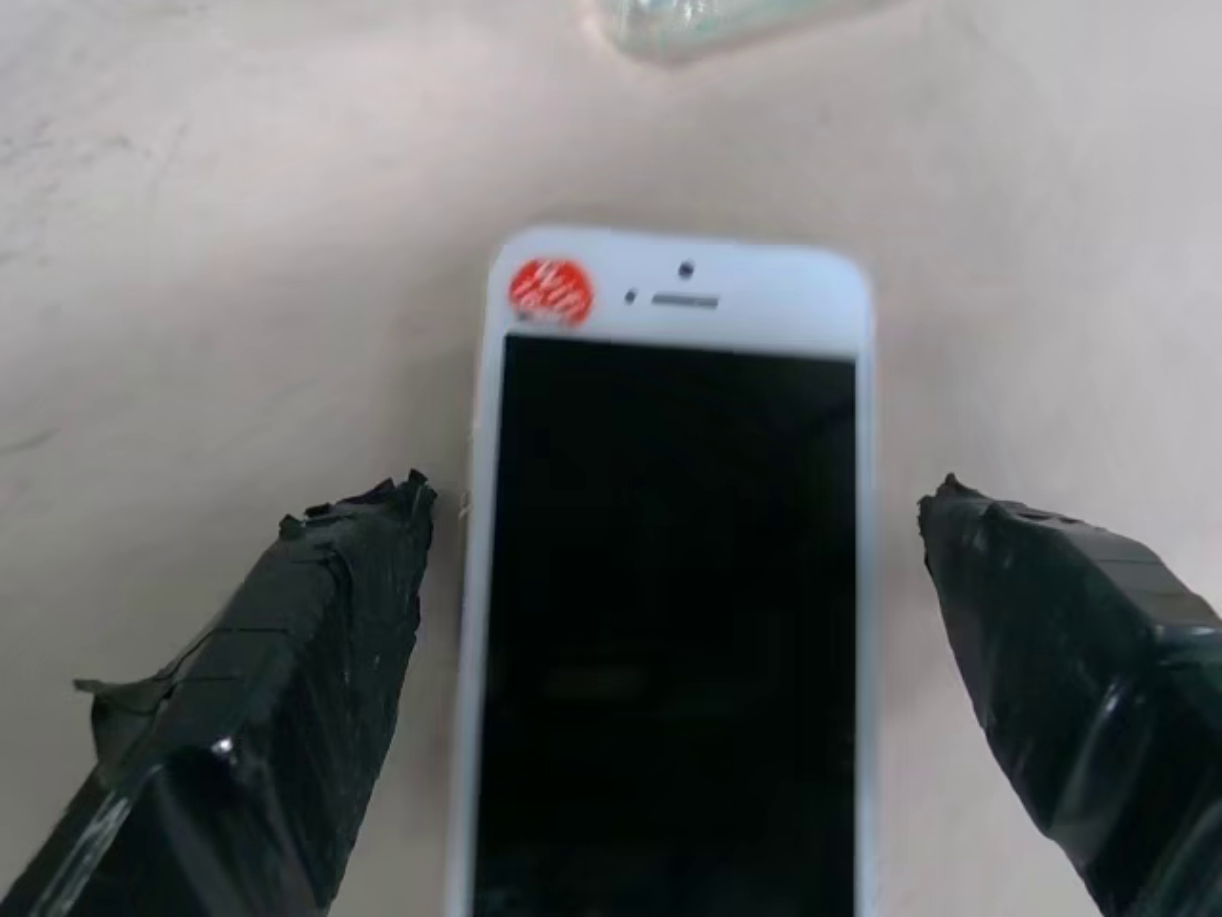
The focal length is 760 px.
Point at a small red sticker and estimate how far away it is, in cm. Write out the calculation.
Location: (554, 291)
Edges: (512, 283), (592, 296)
Size in the image = sqrt((592 - 512)**2 + (296 - 283)**2) = 81 px
True size ~ 1.1 cm
Depth = focal length * true size / size in the image = 760 * 1.1 / 81 = 10.3 cm
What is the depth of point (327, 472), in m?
0.10
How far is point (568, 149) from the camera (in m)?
0.12
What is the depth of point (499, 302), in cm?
10.3
